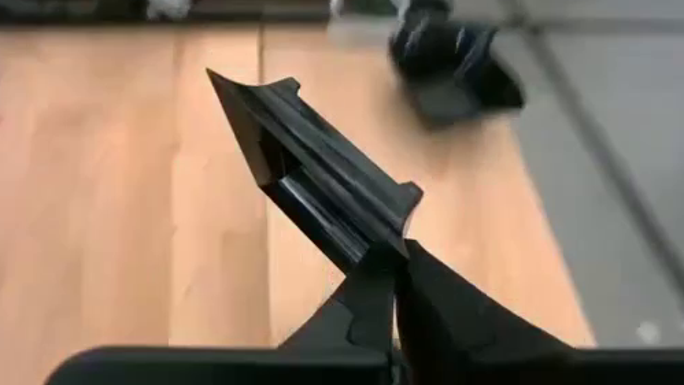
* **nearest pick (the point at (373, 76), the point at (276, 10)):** the point at (373, 76)
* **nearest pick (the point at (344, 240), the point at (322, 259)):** the point at (344, 240)
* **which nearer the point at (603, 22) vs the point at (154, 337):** the point at (154, 337)
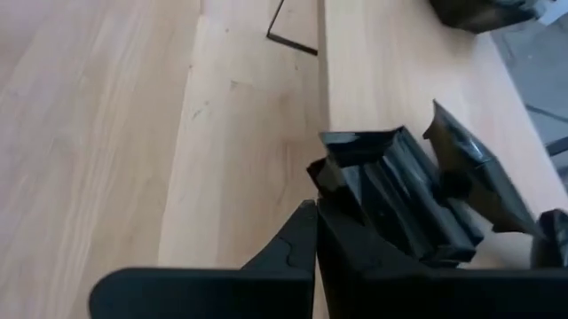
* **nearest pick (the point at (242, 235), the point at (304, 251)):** the point at (304, 251)
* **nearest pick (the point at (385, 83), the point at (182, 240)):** the point at (385, 83)
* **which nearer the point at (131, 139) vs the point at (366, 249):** the point at (366, 249)
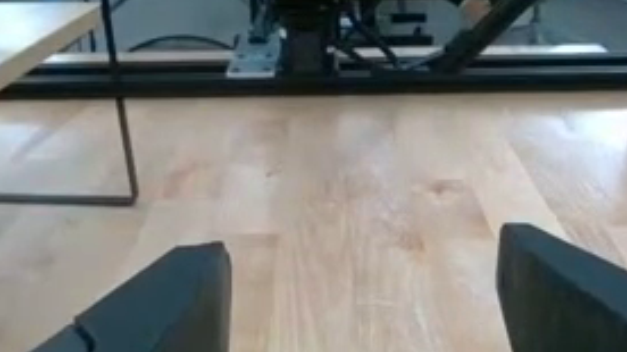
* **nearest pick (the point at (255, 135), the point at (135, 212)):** the point at (135, 212)
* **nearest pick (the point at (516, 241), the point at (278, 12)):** the point at (516, 241)
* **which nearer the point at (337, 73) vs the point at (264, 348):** the point at (264, 348)
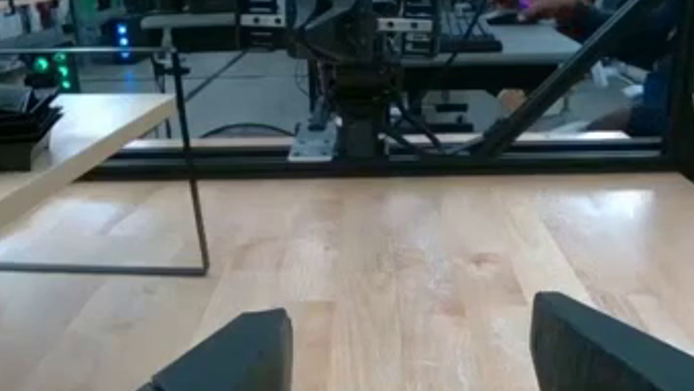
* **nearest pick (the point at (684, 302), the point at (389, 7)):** the point at (684, 302)
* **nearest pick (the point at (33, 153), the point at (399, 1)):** the point at (33, 153)
